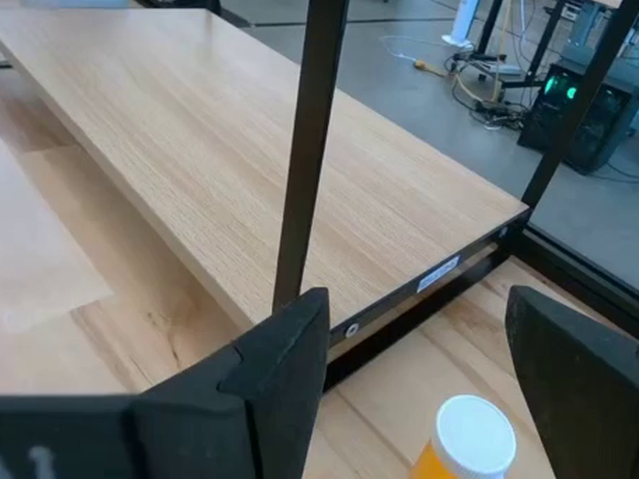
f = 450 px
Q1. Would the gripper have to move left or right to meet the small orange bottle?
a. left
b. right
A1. b

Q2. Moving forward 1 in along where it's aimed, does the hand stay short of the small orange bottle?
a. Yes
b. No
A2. b

